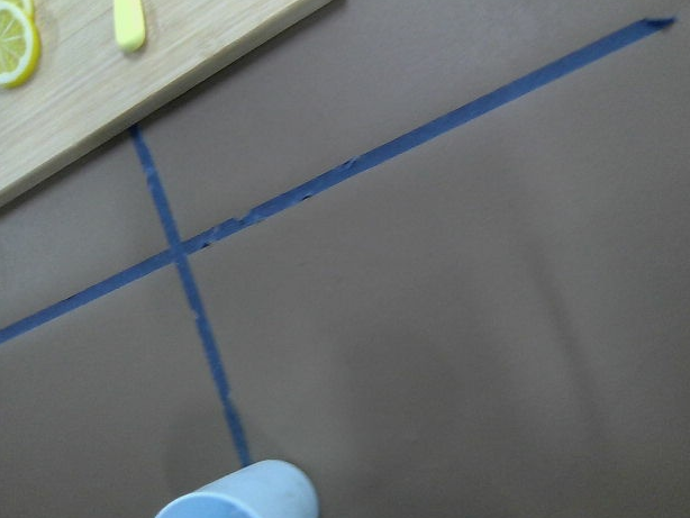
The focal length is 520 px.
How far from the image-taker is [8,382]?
0.387 meters

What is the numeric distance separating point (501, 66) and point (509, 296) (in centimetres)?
13.2

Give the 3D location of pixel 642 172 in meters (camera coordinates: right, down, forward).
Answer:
(0.159, -0.046, 0.280)

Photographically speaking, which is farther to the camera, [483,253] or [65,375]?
[65,375]

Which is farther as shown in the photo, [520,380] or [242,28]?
[242,28]

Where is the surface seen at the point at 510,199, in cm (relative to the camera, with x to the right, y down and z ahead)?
(9.4, -3.4, 29.7)

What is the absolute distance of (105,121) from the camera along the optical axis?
354 mm

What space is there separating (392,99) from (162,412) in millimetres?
256

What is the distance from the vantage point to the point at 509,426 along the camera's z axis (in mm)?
293

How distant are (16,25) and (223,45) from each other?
0.524 ft

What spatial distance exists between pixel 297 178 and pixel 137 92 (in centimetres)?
12.5

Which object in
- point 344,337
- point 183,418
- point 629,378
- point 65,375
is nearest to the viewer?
point 629,378

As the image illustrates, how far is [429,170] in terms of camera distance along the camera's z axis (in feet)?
1.016

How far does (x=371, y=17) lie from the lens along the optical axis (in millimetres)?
323

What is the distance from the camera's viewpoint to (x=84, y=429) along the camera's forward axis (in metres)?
0.367

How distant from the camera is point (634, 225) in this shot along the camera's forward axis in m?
0.280

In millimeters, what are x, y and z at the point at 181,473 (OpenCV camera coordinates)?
(-109, 144, 346)

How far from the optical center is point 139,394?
35.6 cm

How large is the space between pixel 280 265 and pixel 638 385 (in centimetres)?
21.5

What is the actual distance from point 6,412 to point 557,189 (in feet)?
1.363

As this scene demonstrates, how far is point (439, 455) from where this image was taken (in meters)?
0.302

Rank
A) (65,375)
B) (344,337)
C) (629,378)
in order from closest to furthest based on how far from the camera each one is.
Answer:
(629,378)
(344,337)
(65,375)

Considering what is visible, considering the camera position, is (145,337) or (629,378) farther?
(145,337)
